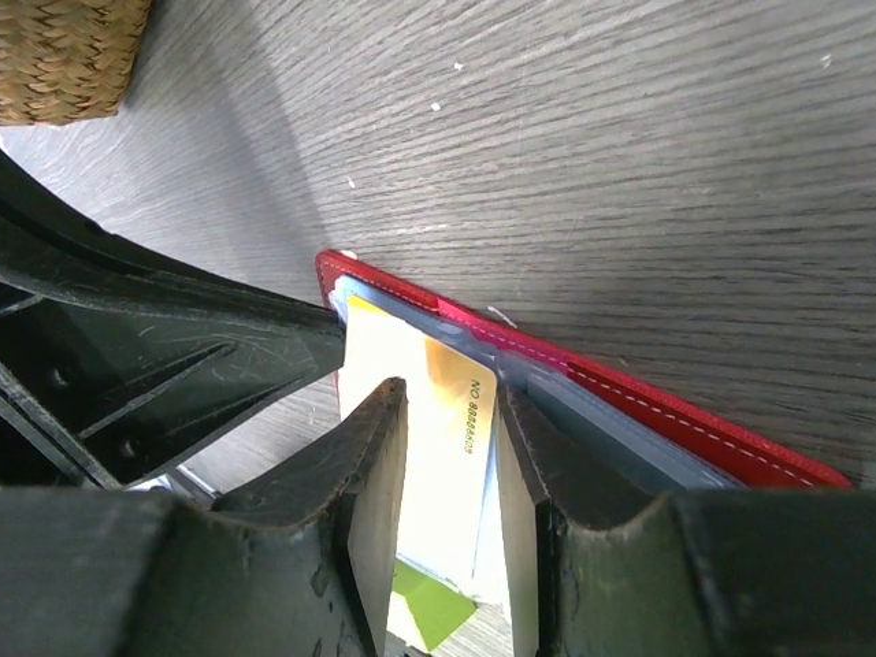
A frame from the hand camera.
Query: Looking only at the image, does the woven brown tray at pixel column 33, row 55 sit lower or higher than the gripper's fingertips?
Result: In the image, the woven brown tray at pixel column 33, row 55 appears higher than the gripper's fingertips.
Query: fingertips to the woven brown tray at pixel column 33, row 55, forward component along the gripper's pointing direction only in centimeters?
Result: Estimated 11.8 centimeters.
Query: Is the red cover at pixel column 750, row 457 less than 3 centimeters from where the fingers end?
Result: no
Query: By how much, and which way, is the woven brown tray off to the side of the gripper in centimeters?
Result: 14.5 centimeters to the left.
